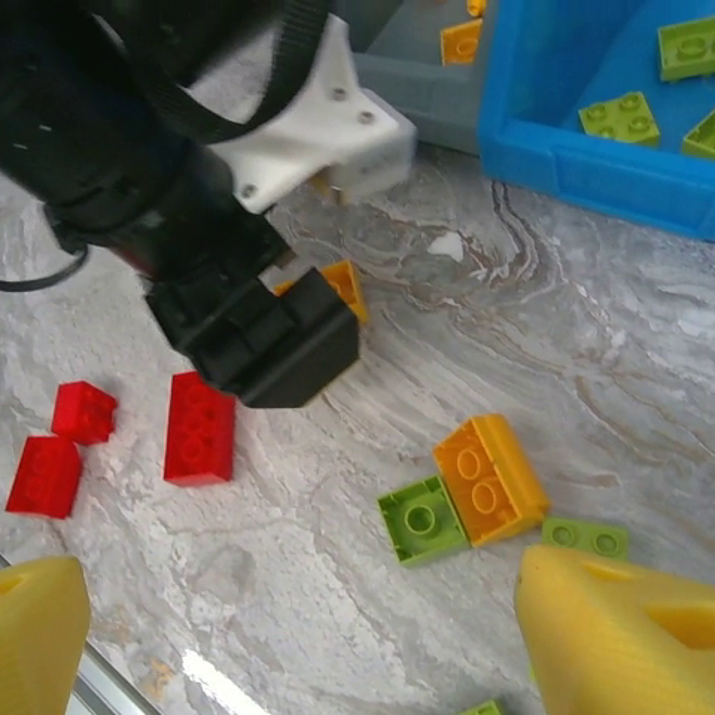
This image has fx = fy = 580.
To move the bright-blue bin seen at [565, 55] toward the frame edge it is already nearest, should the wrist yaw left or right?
left
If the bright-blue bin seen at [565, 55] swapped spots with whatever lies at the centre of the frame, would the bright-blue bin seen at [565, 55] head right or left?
left
